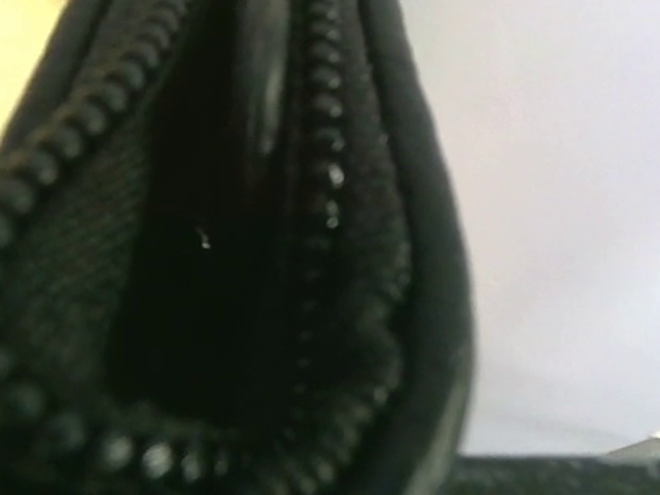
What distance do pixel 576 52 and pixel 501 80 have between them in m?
0.085

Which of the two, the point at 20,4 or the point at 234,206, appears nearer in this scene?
the point at 234,206

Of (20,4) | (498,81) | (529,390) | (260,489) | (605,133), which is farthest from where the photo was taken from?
(529,390)

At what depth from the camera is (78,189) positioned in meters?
0.061

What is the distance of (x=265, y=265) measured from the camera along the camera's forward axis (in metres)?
0.069

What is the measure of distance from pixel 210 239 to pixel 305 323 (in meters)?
0.021

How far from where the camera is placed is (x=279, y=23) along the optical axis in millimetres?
73

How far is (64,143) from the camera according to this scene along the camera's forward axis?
6.0 cm

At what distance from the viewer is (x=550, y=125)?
0.740 metres

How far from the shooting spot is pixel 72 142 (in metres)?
0.060

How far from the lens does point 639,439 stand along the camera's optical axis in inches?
29.82

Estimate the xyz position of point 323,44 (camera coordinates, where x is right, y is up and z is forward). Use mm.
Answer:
(-1, 22, 69)

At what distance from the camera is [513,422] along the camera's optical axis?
0.833m

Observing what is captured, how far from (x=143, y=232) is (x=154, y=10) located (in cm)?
2.5

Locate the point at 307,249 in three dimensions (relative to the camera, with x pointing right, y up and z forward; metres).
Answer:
(-0.002, 0.000, 0.064)

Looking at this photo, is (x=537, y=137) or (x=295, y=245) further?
(x=537, y=137)

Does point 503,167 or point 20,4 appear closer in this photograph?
point 20,4

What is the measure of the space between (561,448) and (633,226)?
0.289 metres

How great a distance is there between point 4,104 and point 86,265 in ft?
1.560

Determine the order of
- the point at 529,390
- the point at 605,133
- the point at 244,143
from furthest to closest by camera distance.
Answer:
the point at 529,390
the point at 605,133
the point at 244,143

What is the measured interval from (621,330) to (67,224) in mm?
775

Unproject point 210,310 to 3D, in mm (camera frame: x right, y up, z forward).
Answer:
(-15, -8, 76)

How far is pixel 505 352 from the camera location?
0.820m
